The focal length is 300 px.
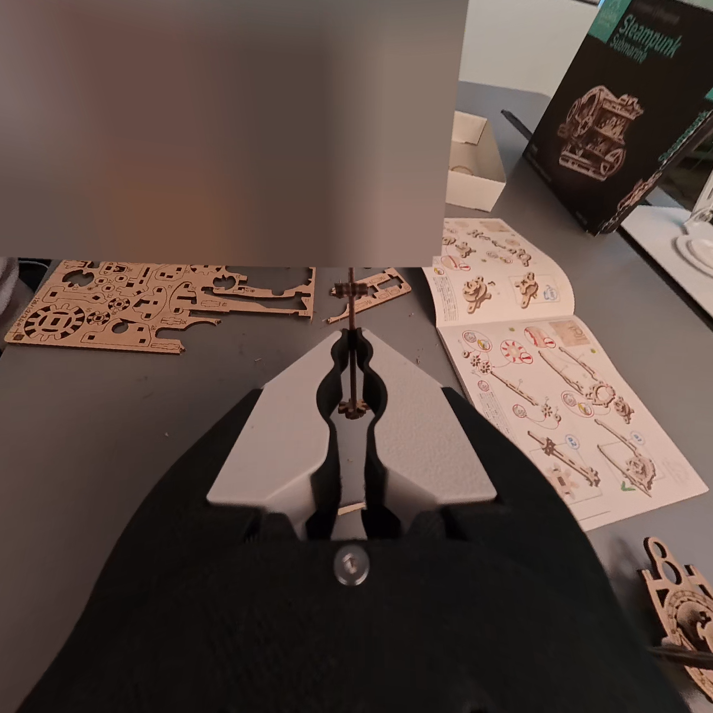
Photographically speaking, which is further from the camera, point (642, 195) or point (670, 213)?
point (670, 213)

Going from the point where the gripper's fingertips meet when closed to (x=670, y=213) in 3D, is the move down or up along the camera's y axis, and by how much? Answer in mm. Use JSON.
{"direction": "up", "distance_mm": 189}

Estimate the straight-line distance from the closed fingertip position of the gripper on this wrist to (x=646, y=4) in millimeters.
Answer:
457

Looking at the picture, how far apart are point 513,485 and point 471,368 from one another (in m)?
0.17

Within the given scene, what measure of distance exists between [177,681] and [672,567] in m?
0.24

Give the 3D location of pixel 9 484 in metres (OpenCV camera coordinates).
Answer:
(-0.168, 0.062, 0.145)

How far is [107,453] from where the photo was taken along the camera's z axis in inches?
6.25

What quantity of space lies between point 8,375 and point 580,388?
1.237 ft

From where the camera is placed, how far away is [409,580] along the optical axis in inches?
1.89

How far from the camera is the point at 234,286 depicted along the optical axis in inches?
9.00

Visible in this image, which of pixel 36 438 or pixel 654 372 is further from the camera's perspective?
pixel 654 372

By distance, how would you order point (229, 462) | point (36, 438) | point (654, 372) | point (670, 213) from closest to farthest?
point (229, 462), point (36, 438), point (654, 372), point (670, 213)

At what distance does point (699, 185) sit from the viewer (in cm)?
261.0

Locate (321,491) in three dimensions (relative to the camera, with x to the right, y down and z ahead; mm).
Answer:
(-8, 32, 72)

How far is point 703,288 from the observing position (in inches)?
13.01

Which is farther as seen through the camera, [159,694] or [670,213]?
[670,213]

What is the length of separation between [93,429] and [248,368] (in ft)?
0.28

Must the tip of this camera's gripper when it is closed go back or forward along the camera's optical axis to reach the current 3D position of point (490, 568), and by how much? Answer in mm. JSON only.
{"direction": "back", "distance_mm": 104}

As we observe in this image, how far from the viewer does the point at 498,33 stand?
2223mm

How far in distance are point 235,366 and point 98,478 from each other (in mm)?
88

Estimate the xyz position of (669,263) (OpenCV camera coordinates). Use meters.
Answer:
(0.362, -0.107, 0.347)

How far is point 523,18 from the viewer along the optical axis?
218.0cm

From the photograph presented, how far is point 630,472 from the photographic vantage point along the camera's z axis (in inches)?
7.84

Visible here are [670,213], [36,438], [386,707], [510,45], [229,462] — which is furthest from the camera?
[510,45]

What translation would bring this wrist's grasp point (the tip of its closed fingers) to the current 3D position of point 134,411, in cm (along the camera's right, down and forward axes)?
(-12.6, 4.5, 1.9)

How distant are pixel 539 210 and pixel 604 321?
181 millimetres

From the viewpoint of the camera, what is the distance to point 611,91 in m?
0.33
